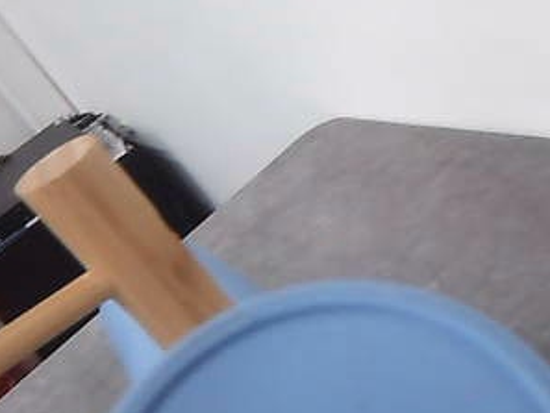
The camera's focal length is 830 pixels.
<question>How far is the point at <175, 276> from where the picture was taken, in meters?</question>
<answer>0.25 meters</answer>
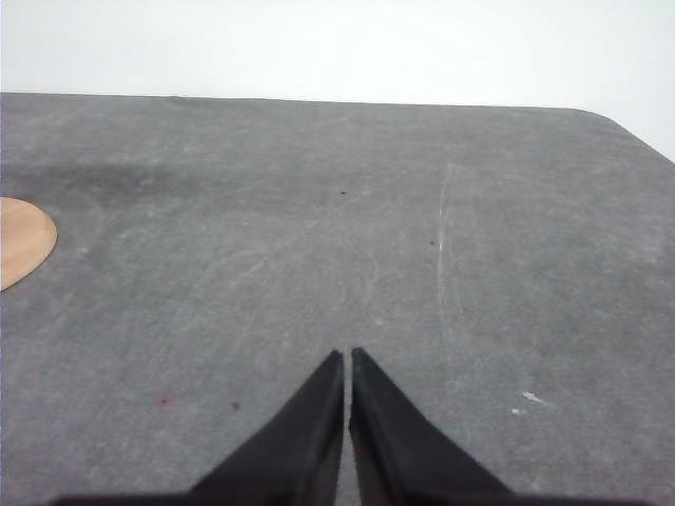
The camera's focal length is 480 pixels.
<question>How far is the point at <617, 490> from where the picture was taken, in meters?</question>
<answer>0.22 meters</answer>
